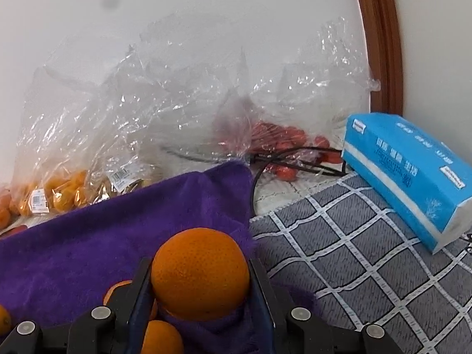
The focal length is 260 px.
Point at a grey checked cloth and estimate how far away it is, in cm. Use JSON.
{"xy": [343, 249], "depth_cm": 18.6}
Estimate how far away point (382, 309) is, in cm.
13.1
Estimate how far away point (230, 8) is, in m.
0.323
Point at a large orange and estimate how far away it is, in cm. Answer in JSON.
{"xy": [199, 275], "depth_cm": 9.4}
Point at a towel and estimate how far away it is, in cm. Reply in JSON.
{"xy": [53, 272], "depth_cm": 24.1}
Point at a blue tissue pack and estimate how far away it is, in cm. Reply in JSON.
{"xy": [415, 181], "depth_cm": 15.5}
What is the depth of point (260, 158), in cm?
29.7
